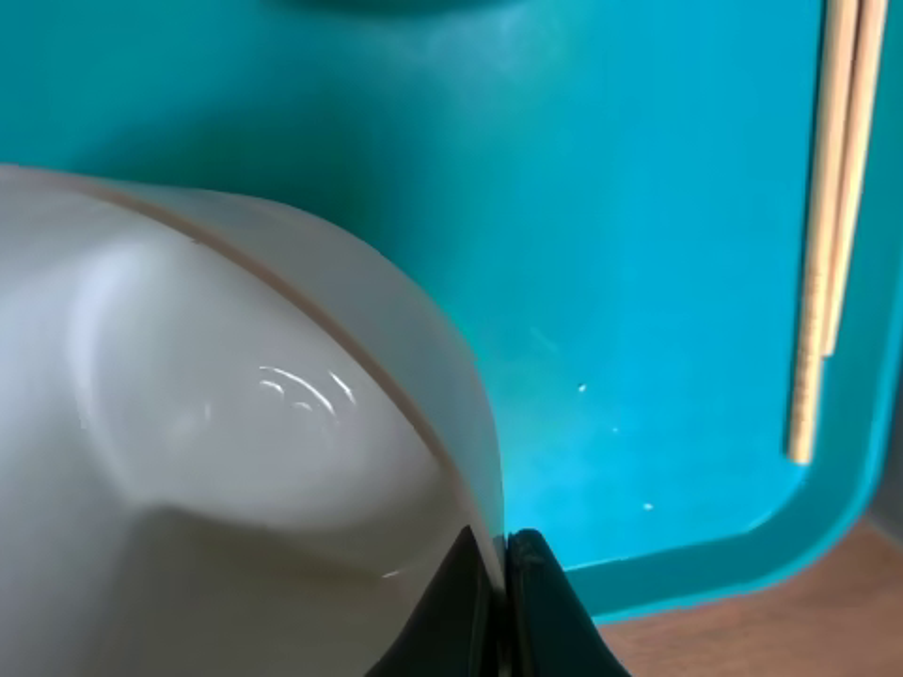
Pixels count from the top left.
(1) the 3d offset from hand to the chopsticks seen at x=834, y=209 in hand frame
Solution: Right: 102 mm, then up: 26 mm, then forward: 113 mm.
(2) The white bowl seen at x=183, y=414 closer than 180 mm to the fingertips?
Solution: Yes.
